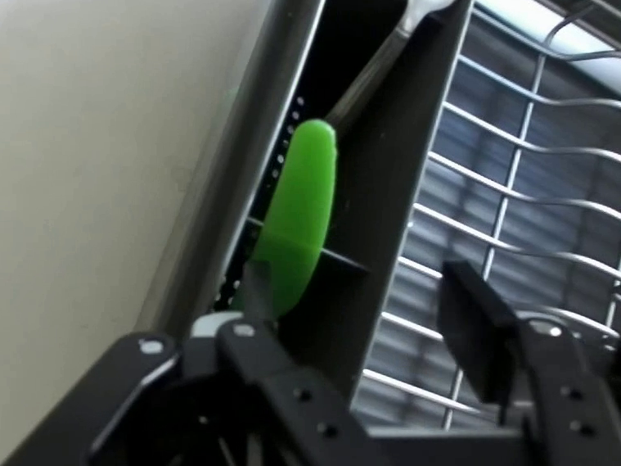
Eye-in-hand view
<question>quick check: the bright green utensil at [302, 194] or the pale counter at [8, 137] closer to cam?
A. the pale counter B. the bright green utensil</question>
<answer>B. the bright green utensil</answer>
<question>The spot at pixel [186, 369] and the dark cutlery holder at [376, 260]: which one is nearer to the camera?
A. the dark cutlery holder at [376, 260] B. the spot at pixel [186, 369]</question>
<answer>B. the spot at pixel [186, 369]</answer>
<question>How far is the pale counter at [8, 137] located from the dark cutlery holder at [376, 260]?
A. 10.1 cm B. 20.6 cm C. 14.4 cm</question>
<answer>B. 20.6 cm</answer>
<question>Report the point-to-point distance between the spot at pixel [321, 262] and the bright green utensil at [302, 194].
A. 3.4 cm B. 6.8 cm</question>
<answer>A. 3.4 cm</answer>
